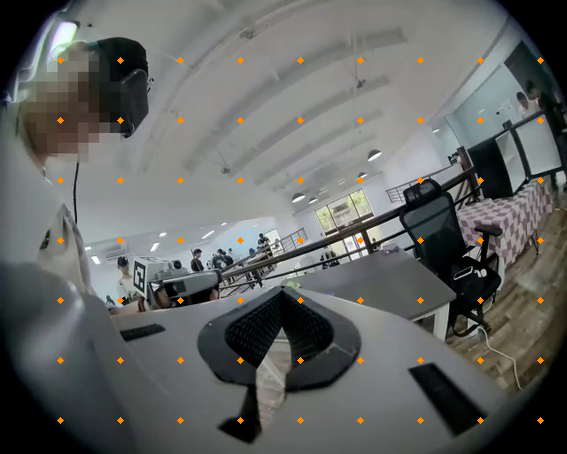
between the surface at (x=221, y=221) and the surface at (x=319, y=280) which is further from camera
The surface at (x=221, y=221).
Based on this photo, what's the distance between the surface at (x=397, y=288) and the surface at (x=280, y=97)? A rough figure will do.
344 centimetres.
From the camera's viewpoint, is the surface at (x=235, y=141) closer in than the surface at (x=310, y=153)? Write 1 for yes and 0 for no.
1
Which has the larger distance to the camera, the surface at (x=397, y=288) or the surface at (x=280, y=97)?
The surface at (x=280, y=97).
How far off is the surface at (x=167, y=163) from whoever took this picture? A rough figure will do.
232 centimetres.
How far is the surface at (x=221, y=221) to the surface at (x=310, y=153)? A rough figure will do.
394 centimetres.
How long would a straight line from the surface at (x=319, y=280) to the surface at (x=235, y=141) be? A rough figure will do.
349 centimetres.
